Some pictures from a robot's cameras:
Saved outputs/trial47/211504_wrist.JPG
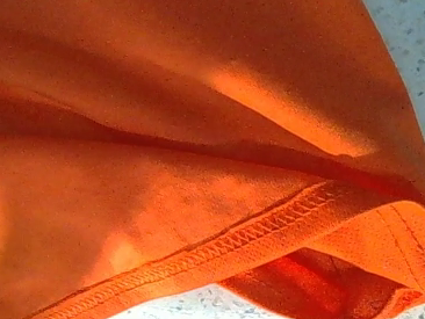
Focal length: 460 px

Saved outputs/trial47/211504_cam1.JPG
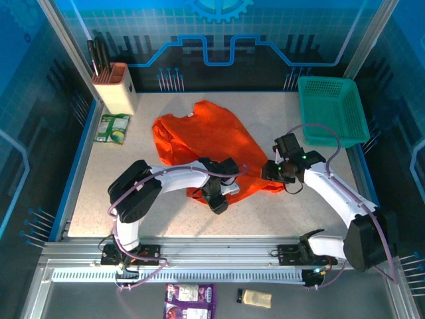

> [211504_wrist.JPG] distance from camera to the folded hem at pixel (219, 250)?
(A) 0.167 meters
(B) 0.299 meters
A
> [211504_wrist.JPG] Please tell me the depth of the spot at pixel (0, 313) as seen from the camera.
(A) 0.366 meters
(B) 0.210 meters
B
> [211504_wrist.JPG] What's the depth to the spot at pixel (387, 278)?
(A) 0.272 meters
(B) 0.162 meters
B
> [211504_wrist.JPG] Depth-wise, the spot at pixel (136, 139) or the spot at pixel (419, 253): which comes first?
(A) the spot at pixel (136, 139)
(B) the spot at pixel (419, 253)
B
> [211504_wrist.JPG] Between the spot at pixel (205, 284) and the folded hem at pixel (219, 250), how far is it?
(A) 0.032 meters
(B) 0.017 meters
B
